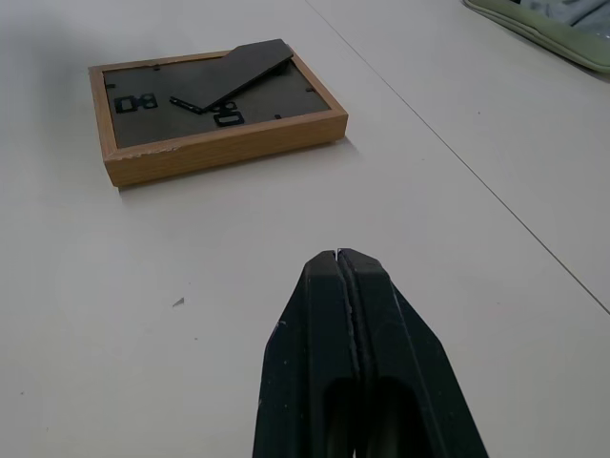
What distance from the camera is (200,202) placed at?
0.726 ft

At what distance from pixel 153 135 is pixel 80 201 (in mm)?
58

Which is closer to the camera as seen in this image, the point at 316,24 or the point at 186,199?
the point at 186,199

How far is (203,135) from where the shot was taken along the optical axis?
9.08 inches

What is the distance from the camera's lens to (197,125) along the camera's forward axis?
24.2 cm

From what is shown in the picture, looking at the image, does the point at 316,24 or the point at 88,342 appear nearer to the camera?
the point at 88,342

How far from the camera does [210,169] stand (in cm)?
24.0

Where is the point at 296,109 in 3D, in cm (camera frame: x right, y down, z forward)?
(-0.3, -8.4, 26.6)

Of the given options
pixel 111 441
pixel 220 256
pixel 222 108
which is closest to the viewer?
pixel 111 441

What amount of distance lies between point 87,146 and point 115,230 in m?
0.078

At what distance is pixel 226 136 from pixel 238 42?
158 millimetres

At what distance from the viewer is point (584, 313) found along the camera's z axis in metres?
0.199

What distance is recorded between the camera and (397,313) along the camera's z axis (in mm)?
67

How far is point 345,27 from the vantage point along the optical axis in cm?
38.5

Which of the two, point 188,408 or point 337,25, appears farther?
point 337,25

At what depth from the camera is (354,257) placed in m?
0.085

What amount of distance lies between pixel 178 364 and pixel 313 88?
0.706 feet

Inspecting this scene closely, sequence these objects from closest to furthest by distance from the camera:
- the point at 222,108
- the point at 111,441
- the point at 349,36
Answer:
the point at 111,441, the point at 222,108, the point at 349,36

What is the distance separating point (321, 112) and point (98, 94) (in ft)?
0.498

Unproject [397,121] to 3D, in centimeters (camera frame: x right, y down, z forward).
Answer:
(7.4, -8.2, 28.8)

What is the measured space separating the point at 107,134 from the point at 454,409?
0.235m

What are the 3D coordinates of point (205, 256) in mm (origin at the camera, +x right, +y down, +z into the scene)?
(-51, 15, 198)

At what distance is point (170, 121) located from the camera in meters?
0.242
